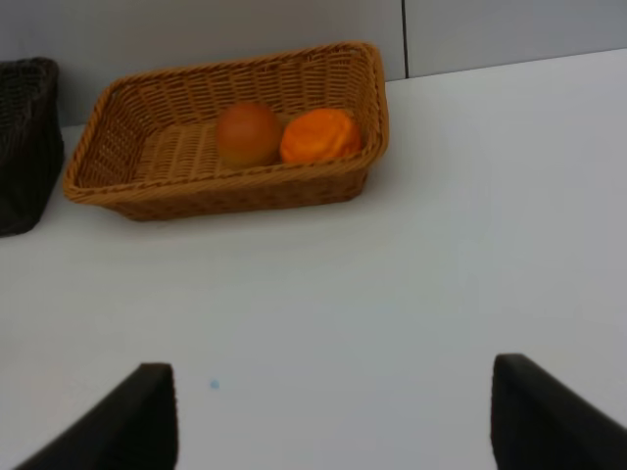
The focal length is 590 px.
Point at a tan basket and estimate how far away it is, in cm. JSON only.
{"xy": [144, 164], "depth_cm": 62.4}
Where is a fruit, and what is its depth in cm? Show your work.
Location: (325, 134)
Opposite edges: (282, 140), (358, 129)
Apparent size = √((358 − 282)² + (140 − 129)²) = 77 px
True size ≈ 6.9 cm
Distance = focal length × true size / apparent size = 590 × 6.9 / 77 = 52.9 cm
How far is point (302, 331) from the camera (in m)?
0.455
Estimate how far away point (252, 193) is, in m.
0.518
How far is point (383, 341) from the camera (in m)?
0.438
